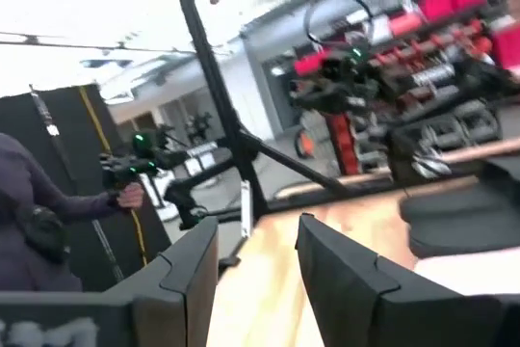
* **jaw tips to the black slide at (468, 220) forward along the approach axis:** 23.3 centimetres
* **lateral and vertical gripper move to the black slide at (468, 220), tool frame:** right: 27.9 centimetres / down: 12.5 centimetres
